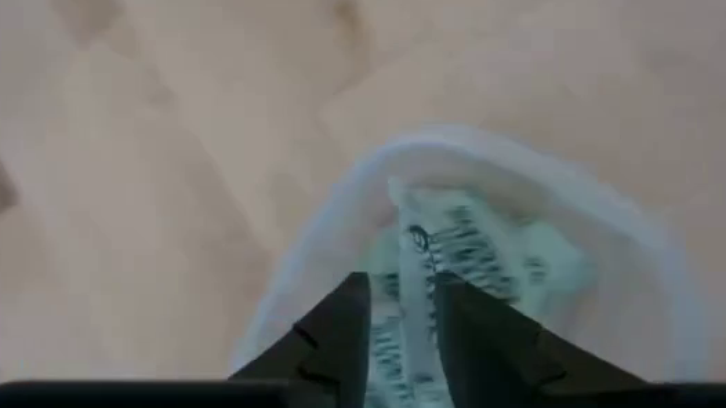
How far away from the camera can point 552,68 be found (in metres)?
0.14

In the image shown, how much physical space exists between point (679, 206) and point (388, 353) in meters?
0.10

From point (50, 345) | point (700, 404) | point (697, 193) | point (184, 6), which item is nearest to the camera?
point (700, 404)

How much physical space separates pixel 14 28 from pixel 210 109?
0.10 metres

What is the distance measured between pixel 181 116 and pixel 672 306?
0.18 meters

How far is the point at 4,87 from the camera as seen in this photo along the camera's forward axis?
19.4 cm

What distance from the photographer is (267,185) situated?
167 mm

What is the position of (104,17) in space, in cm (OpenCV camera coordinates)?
(-10.3, -7.4, 17.7)

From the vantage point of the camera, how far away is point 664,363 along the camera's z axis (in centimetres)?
13.9

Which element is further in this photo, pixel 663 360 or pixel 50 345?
pixel 50 345

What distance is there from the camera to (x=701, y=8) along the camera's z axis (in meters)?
0.13

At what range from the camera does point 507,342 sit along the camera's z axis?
7.0 cm

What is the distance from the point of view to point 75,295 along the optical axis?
7.74 inches

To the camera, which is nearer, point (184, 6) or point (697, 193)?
point (697, 193)

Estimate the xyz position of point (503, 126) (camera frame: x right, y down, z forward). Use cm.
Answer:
(4.4, -2.5, 14.4)

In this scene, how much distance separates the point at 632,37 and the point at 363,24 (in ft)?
0.27

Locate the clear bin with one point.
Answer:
(505, 259)

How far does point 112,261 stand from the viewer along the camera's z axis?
0.19 meters
